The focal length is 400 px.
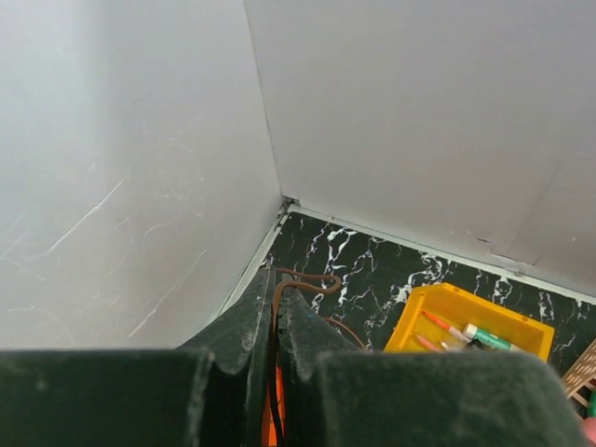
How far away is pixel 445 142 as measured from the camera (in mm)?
544

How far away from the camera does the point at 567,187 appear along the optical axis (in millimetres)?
522

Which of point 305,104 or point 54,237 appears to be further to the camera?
point 305,104

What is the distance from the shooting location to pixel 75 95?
323 mm

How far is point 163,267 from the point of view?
0.507 metres

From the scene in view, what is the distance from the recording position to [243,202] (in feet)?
2.143

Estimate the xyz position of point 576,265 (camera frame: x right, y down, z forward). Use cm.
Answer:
(41.3, 6.3, 60.8)

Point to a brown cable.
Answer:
[321, 290]

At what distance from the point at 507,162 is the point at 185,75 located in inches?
16.23

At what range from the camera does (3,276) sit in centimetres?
31.1

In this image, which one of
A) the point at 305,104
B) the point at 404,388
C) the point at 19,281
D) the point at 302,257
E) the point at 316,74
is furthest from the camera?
the point at 302,257

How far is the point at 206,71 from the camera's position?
0.466 metres

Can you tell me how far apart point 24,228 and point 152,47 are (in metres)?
0.203

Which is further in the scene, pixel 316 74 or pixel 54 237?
pixel 316 74

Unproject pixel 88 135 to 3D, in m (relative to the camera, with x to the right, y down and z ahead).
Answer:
(-0.184, -0.077, 0.344)

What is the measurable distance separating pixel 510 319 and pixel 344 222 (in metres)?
0.310

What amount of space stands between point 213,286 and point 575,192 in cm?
52.4

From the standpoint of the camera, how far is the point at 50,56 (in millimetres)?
294
